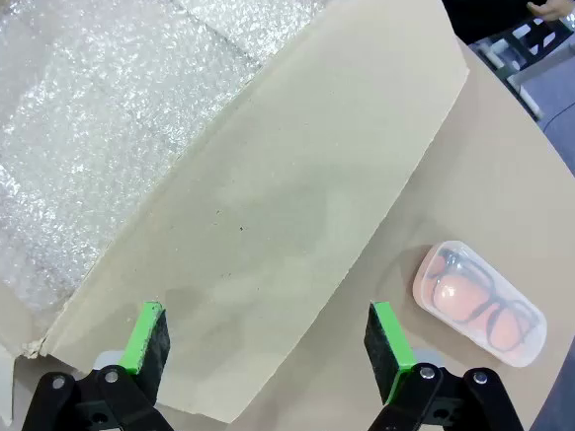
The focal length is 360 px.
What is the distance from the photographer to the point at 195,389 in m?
0.17

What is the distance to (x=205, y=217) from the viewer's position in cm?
15.6

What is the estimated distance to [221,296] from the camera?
0.565ft

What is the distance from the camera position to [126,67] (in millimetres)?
225

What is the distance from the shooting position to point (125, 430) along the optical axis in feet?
0.23

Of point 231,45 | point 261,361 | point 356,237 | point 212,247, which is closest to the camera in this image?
point 212,247

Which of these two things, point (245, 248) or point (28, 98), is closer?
point (245, 248)

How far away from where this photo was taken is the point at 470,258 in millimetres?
286

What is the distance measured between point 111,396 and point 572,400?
2.27 m

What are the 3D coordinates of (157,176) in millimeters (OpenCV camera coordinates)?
(-85, -26, 222)

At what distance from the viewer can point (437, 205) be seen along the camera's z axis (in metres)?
0.28

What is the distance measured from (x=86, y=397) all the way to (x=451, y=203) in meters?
0.29

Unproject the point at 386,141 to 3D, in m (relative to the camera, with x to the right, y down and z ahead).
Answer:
(0.063, -0.047, 0.219)

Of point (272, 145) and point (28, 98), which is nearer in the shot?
point (272, 145)

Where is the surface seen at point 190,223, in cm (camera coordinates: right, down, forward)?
(-4.3, 0.3, 15.3)

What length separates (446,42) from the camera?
0.796 feet

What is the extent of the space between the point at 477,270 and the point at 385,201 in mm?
133

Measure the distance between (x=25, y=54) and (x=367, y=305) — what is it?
0.33m

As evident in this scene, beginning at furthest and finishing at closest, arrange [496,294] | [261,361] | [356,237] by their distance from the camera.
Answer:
1. [496,294]
2. [356,237]
3. [261,361]

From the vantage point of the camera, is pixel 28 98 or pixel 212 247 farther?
pixel 28 98

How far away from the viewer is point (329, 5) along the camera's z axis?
17.0 centimetres

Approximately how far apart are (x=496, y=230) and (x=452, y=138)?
9.7 centimetres

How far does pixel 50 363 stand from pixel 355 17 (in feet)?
1.00
